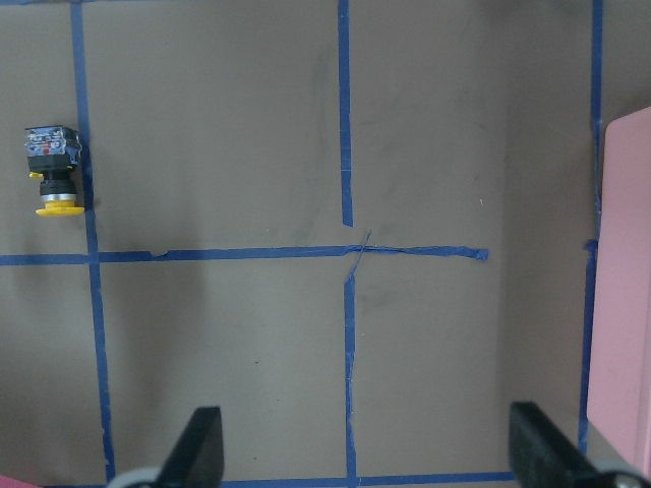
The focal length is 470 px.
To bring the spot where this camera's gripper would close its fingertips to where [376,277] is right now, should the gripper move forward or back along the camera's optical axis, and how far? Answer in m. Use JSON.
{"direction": "forward", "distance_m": 0.304}

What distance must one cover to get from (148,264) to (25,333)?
14.2cm

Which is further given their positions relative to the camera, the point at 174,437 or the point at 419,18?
the point at 174,437

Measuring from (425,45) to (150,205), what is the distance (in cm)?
30.1

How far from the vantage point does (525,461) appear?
0.133 meters

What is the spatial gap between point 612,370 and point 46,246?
54.8 cm

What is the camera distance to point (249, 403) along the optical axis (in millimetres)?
477

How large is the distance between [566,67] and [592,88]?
0.108 feet

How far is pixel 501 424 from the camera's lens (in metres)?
0.482

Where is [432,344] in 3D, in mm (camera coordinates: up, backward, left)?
(-100, -472, -105)

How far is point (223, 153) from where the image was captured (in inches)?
17.68

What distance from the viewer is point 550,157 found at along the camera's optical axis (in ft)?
1.489

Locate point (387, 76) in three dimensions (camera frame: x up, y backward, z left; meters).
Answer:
(0.157, -0.443, -0.056)

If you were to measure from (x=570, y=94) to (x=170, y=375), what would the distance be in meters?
0.476

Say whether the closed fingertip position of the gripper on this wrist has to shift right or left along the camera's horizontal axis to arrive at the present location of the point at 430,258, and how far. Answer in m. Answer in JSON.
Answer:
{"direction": "right", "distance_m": 0.089}

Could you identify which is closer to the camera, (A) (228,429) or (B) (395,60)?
(B) (395,60)

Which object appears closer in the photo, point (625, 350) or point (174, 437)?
point (625, 350)

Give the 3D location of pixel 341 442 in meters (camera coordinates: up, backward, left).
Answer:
(-0.203, -0.483, -0.014)

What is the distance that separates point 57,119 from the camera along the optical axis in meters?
0.444

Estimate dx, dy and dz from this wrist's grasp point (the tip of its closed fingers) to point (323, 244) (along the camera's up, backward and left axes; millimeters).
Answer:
(57, -300, 15)

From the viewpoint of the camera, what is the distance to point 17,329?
467 millimetres

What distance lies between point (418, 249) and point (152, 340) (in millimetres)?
278

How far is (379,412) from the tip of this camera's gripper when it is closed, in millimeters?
341

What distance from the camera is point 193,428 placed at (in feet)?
0.426

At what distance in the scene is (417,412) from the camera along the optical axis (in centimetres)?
48.0
